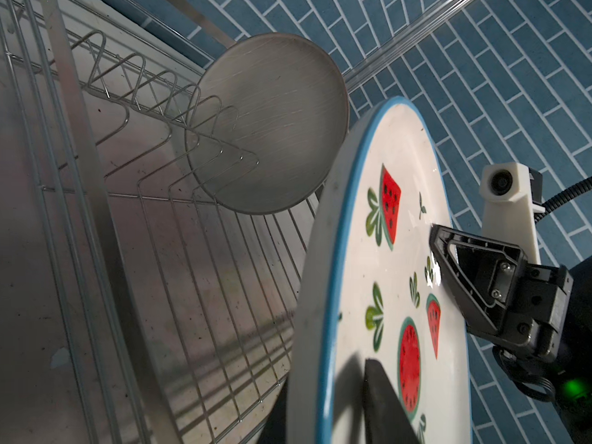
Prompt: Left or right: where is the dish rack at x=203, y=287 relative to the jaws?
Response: Left, as far as I can tell.

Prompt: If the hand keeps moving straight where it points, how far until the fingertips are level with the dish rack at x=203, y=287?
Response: 18.1 cm along the approach axis.

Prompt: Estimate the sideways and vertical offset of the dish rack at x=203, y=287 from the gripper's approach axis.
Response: Go 13.1 cm left and 12.7 cm down.

